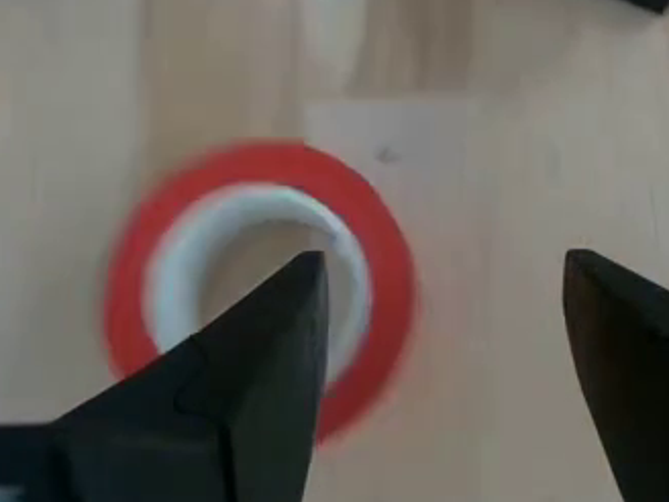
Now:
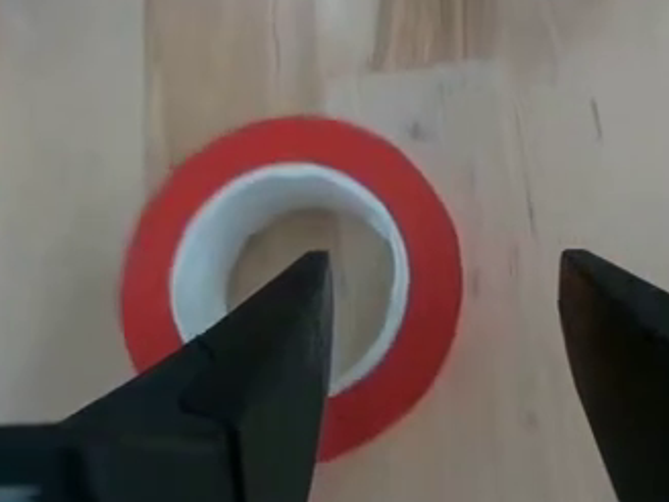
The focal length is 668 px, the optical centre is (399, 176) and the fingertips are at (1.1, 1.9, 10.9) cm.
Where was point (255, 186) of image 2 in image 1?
[230, 203]
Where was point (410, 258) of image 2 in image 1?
[371, 274]
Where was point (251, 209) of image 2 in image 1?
[225, 224]
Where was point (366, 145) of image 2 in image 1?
[333, 172]
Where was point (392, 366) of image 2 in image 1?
[354, 374]
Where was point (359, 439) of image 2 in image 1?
[320, 440]
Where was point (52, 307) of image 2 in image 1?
[31, 304]
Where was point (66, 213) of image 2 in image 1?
[50, 212]
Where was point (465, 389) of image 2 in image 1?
[420, 397]
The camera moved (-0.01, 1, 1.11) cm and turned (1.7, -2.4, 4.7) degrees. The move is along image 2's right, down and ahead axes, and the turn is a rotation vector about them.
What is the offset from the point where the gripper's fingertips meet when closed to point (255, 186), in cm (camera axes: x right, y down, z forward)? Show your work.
In image 1: (230, 203)
Lens distortion: small
Without the rotation = (230, 203) rotated by (-1.7, 2.4, -4.7) degrees = (263, 235)
Parallax in y = 235 - 186 = 49 px
Pixels from centre = 235 - 176 = 59 px
Depth = (focal length × move down - pixels from centre × move ahead) / parallax = (668 × 1 - 59 × 1.11) / 49 = (668 - 65.49) / 49 = 602.51 / 49 = 12.3 cm
Right of the camera = (x - centre x) × depth / focal length = (255 - 399) × 12.3 / 668 = -2.7 cm
Down from the camera = (y - centre y) × depth / focal length = (186 - 176) × 12.3 / 668 = 0.2 cm
From the fingertips = (right, down, depth) - fingertips = (-2.7, 0.2, 12.3) - (1.1, 1.9, 10.9) = (-3.8, -1.7, 1.4) cm
Between the fingers? no
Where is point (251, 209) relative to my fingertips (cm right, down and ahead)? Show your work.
In image 1: (225, 224)
Lens distortion: small
Without the rotation = (225, 224) rotated by (-1.7, 2.4, -4.7) degrees = (259, 256)
Parallax in y = 256 - 209 = 47 px
Pixels from centre = 256 - 176 = 80 px
Depth = (focal length × move down - pixels from centre × move ahead) / parallax = (668 × 1 - 80 × 1.11) / 47 = (668 - 88.8) / 47 = 579.2 / 47 = 12.3 cm
Right of the camera = (x - centre x) × depth / focal length = (251 - 399) × 12.3 / 668 = -2.7 cm
Down from the camera = (y - centre y) × depth / focal length = (209 - 176) × 12.3 / 668 = 0.6 cm
From the fingertips = (right, down, depth) - fingertips = (-2.7, 0.6, 12.3) - (1.1, 1.9, 10.9) = (-3.8, -1.3, 1.4) cm
Between the fingers? no
